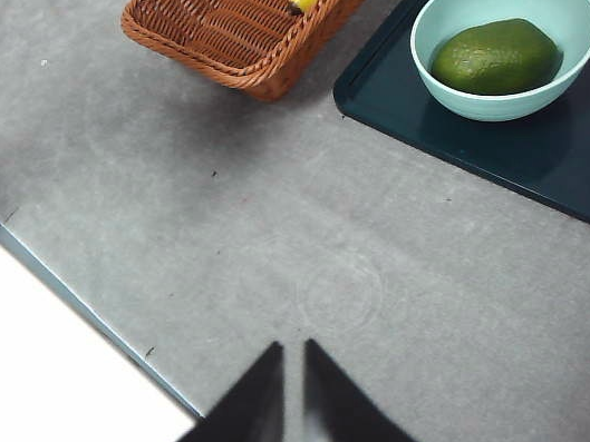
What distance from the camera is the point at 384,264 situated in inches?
14.05

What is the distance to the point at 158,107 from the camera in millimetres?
497

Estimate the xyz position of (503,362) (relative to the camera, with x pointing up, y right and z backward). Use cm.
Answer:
(-8.7, 12.7, -30.7)

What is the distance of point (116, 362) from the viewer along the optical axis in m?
0.38

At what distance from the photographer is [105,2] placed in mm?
604

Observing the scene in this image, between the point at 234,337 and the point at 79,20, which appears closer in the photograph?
the point at 234,337

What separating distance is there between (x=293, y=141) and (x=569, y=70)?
0.21m

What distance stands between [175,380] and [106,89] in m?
0.33

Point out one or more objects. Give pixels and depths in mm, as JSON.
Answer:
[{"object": "basket", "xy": [243, 21], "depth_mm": 499}, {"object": "avocado", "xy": [497, 58], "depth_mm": 343}]

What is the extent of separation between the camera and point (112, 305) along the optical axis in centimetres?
40.7

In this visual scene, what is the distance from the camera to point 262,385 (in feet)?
0.31

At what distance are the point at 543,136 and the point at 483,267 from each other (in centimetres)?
10.9

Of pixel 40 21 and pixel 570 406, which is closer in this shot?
pixel 570 406

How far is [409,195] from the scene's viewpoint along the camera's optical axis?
14.81 inches

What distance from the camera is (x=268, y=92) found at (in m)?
0.44

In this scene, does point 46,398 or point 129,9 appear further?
point 129,9

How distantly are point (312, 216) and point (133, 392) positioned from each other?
0.19 meters

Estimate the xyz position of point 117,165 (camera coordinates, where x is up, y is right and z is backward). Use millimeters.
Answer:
(53, -168, -477)
